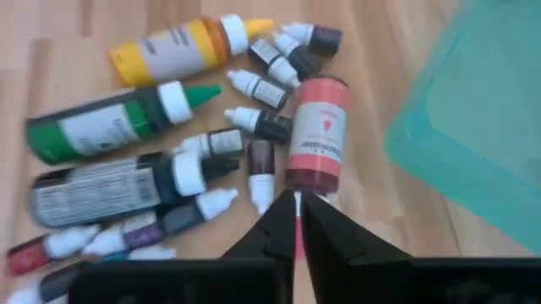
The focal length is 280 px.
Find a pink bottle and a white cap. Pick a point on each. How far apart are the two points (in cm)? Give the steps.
Pink bottle: pixel (316, 148), depth: about 17.0 cm
White cap: pixel (213, 201), depth: about 17.3 cm
Gap in the image plane: about 7.3 cm
Depth gap = 17.3 - 17.0 = 0.3 cm
Straight-line distance = sqrt(gap in the image plane^2 + depth gap^2) = sqrt(7.3^2 + 0.3^2) = 7.3 cm
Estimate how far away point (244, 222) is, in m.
0.19
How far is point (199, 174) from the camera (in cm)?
17.0
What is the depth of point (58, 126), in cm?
16.3
